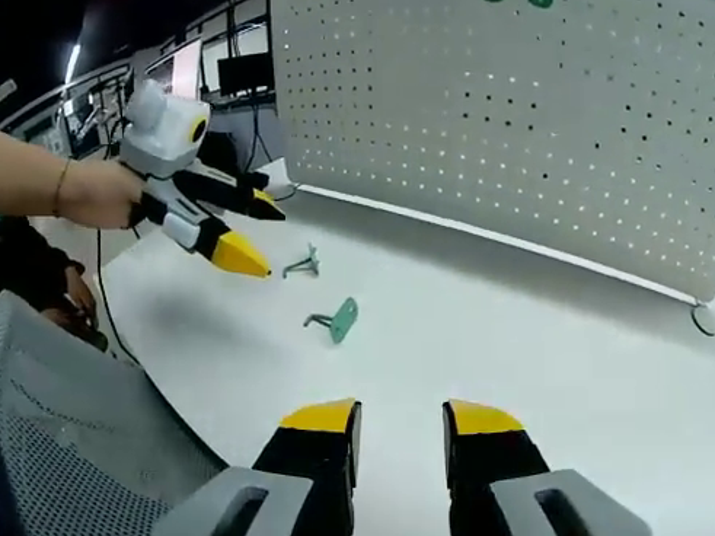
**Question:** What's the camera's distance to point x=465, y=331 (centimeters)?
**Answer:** 26.2cm.

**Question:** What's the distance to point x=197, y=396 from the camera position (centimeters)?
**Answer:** 22.7cm.

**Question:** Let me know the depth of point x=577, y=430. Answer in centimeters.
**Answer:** 16.4cm.

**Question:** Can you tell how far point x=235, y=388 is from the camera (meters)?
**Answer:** 0.235m.

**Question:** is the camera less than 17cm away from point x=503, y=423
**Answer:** Yep.

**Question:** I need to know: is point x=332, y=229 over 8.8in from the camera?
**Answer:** Yep.

